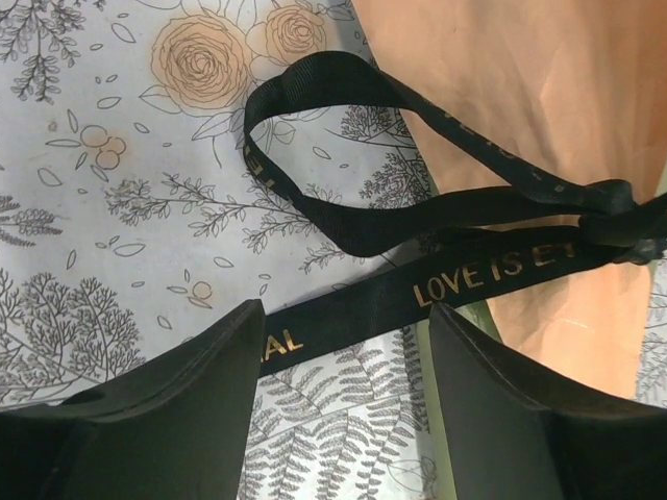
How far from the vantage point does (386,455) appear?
20.3 centimetres

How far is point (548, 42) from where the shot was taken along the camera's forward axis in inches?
5.85

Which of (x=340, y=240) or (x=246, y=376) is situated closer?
(x=246, y=376)

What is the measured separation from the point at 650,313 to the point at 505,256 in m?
0.140

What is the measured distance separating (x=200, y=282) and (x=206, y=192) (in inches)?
1.45

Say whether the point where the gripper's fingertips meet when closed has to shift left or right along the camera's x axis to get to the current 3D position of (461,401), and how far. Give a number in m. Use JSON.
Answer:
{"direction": "right", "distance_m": 0.024}

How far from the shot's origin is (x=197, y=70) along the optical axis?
0.183 metres

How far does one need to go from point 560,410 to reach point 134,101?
18.0cm

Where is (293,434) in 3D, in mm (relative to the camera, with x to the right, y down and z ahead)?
(-17, 80, 194)

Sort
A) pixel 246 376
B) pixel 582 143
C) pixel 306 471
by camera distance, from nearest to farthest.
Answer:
pixel 246 376 → pixel 582 143 → pixel 306 471

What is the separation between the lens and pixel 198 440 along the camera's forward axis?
8.4 cm

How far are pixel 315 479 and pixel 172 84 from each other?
0.177m

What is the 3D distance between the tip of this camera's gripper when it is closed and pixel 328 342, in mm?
47

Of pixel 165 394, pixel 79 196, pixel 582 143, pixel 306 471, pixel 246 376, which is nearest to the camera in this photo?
pixel 165 394

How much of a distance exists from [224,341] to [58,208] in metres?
0.111

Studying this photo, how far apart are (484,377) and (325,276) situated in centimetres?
11.7

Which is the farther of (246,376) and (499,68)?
(499,68)

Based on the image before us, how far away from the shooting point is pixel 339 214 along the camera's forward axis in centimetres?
19.3

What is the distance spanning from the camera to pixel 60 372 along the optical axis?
17.4cm

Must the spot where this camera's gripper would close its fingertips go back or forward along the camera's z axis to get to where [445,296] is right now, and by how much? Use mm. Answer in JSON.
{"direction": "forward", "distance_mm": 25}

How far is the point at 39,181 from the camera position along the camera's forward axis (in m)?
0.172

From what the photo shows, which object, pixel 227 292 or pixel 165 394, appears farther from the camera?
pixel 227 292

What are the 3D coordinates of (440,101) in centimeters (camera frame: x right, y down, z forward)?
(4.0, -5.6, 16.6)

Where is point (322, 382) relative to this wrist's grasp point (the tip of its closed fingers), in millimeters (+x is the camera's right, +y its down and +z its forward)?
(-10, 38, 47)

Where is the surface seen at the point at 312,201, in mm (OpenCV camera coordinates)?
(-9, -21, 193)

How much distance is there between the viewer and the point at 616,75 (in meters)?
0.145

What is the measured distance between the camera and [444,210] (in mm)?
163
